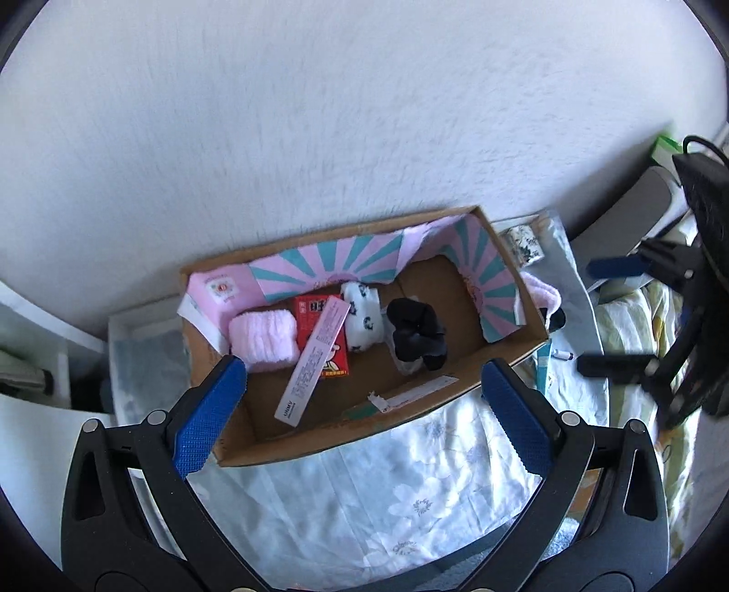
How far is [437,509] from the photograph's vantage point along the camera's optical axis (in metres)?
0.251

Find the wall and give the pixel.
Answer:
[365,114]

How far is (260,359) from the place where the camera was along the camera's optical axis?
247mm

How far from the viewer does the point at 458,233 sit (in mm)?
320

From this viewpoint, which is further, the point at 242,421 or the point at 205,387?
the point at 242,421

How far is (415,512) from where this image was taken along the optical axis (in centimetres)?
24.9

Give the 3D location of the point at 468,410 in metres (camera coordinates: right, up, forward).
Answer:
(0.128, -0.141, 0.302)

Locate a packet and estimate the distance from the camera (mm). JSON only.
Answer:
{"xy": [336, 364], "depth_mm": 267}

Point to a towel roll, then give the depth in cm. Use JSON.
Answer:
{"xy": [264, 337], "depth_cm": 24.7}

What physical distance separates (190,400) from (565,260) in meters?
0.496

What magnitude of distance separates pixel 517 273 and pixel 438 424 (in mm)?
191

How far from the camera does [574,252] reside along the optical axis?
0.469m

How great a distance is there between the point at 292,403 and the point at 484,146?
293mm

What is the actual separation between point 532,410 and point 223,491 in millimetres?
323

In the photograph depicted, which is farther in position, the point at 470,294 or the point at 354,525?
the point at 470,294

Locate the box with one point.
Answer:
(319, 444)

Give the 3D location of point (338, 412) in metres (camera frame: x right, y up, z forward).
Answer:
(-0.026, -0.124, 0.274)

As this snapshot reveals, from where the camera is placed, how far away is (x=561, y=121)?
188mm

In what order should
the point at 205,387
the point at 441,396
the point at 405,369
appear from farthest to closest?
1. the point at 405,369
2. the point at 441,396
3. the point at 205,387

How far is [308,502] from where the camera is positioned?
242mm

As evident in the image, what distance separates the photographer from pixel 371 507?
248 millimetres
